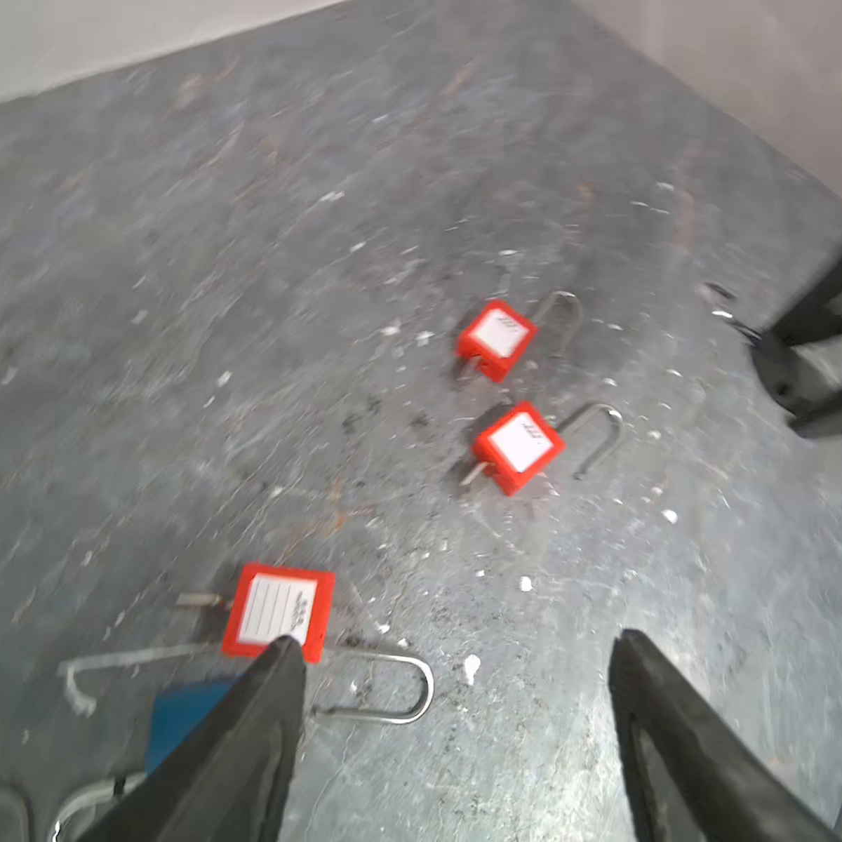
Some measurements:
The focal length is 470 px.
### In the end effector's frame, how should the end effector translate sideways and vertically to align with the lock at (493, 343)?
right: 2.8 centimetres, down: 2.5 centimetres

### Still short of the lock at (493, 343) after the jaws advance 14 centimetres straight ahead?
yep

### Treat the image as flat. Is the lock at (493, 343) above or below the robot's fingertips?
above

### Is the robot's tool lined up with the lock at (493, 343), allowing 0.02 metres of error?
nope

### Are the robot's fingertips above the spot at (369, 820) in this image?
yep

